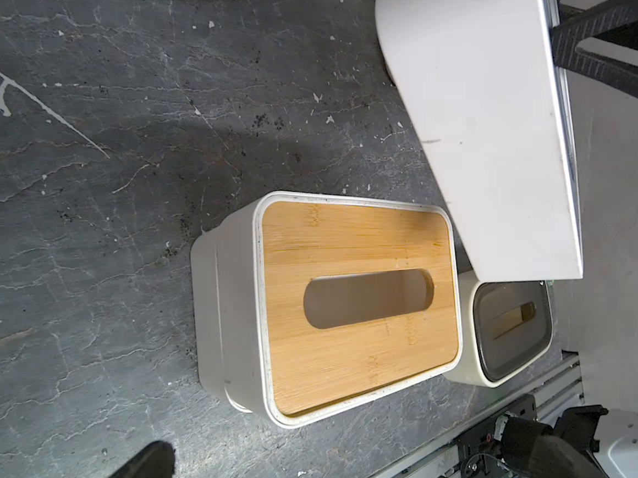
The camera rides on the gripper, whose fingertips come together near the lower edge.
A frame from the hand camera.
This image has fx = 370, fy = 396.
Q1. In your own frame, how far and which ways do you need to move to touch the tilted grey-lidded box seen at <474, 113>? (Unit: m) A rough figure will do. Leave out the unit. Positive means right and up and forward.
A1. (0.05, 0.07, 0.11)

